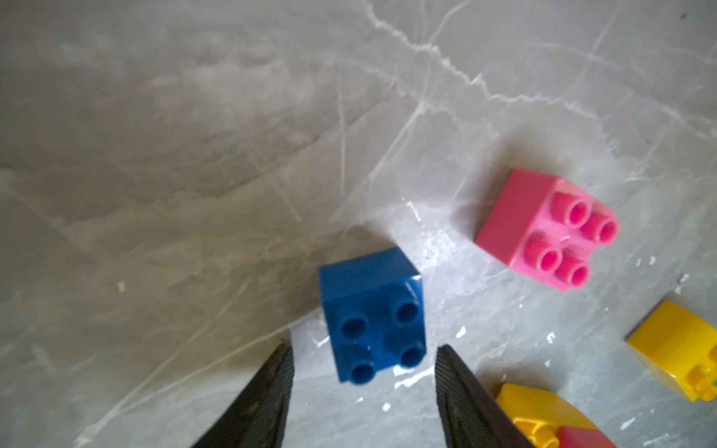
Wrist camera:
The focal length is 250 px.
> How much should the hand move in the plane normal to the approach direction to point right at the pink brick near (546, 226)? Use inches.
Shift 2.5 inches right and 1.9 inches up.
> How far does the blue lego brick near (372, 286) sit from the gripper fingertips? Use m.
0.038 meters from the fingertips.
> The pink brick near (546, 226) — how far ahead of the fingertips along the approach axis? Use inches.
Approx. 0.5 inches.
